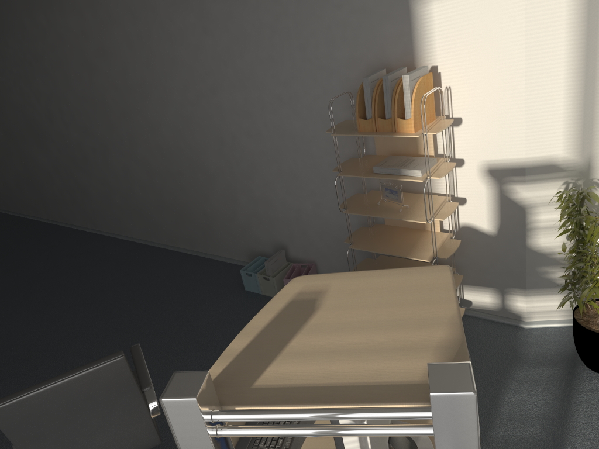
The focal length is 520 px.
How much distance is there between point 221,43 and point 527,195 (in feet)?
7.61

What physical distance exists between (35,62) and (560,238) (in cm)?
513

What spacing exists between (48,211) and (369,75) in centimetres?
539

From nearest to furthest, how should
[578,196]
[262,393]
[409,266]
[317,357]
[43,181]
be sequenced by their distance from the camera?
[262,393] → [317,357] → [578,196] → [409,266] → [43,181]

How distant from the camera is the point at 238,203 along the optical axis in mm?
4416

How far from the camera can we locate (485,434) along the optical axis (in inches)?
102

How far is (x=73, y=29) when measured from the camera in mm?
4713

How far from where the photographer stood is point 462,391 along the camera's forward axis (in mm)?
808

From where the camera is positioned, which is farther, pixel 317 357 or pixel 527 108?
pixel 527 108

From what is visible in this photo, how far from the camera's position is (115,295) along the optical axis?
465 centimetres

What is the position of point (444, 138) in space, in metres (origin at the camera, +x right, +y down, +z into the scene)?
(0.85, -0.50, 3.05)

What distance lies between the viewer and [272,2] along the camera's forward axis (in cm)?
334

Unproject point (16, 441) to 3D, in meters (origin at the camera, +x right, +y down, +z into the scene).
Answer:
(-1.07, 0.82, 1.96)

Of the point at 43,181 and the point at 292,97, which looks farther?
the point at 43,181

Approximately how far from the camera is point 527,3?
250cm

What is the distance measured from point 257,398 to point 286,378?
2.9 inches

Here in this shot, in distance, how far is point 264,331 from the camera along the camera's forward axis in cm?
120

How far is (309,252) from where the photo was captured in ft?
13.7

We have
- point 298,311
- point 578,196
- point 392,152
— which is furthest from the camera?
point 392,152

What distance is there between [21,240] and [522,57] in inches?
237

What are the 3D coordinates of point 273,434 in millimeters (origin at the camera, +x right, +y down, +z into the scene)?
(-48, 384, 951)

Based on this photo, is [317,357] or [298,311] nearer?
[317,357]

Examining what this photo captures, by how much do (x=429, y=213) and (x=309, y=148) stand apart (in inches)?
42.9
